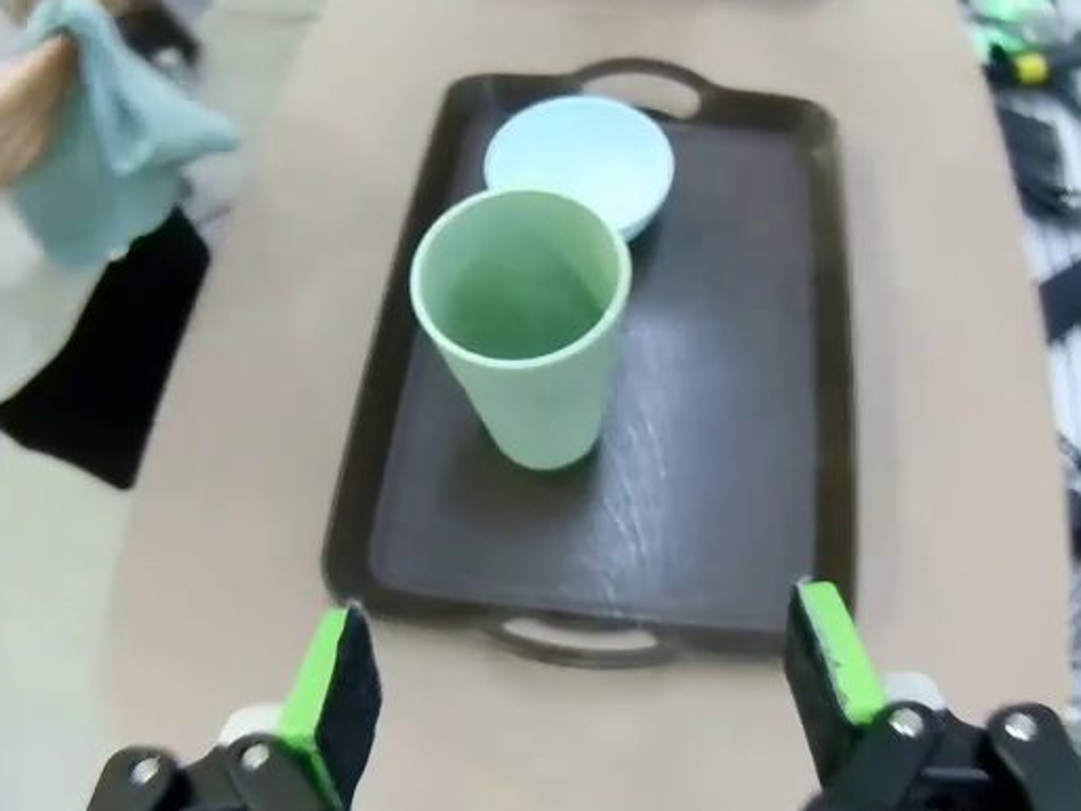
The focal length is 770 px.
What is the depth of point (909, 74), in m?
0.556
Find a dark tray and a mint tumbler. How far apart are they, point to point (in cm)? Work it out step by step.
Dark tray: at (723, 483), depth ≈ 41.9 cm
Mint tumbler: at (519, 323), depth ≈ 39.3 cm
Difference in the image plane ≈ 14.4 cm
Depth difference = 41.9 − 39.3 = 2.6 cm
Distance = √(difference in the image plane² + depth difference²) = √(14.4² + 2.6²) = 14.6 cm
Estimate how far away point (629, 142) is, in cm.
46.2
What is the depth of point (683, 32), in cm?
58.5
